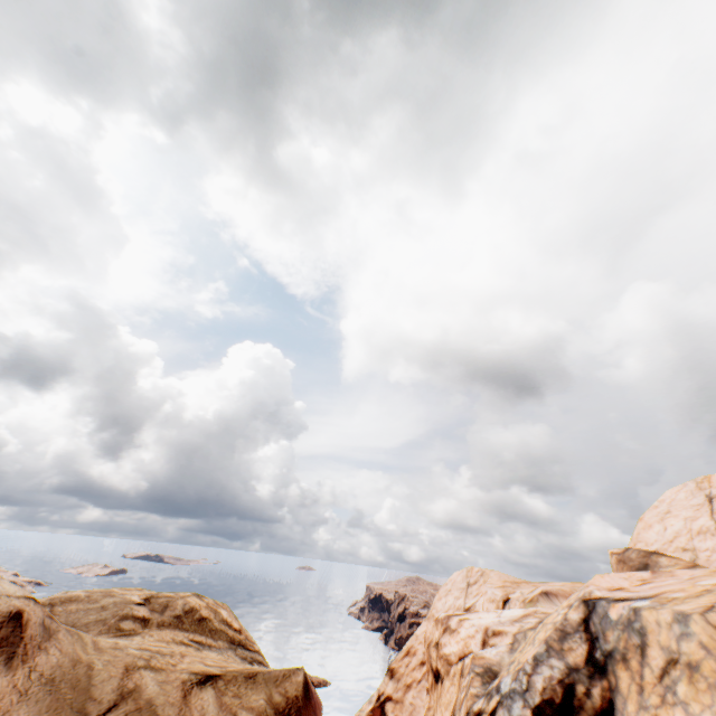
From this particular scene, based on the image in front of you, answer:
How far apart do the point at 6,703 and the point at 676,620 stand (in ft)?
67.3

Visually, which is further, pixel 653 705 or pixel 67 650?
pixel 653 705

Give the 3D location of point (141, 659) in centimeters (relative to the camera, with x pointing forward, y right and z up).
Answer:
(630, -381, -530)

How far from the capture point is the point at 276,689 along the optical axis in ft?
20.0

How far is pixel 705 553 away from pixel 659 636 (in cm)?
2670

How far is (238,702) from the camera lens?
566 centimetres

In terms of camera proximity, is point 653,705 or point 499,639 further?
point 499,639

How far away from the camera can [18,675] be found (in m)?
5.20

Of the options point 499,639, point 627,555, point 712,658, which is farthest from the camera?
point 627,555

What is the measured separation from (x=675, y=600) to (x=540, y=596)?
101 ft

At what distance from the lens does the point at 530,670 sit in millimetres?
17875

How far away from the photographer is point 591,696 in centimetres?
1574

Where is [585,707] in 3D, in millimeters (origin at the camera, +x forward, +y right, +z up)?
(15570, 9902, -15205)

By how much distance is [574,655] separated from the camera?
17.2m

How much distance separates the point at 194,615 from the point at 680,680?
1731cm

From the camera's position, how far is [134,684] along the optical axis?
18.4 ft

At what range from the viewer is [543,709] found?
52.7 ft

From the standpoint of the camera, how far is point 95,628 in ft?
26.6

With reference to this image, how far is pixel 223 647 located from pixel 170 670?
265 centimetres

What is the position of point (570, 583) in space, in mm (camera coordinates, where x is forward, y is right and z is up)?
(46406, 27481, -29221)

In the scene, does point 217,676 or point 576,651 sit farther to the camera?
point 576,651

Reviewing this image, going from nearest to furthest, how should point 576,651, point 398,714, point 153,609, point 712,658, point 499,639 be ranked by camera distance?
point 153,609
point 712,658
point 576,651
point 499,639
point 398,714

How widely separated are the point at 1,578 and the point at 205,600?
4.81 meters
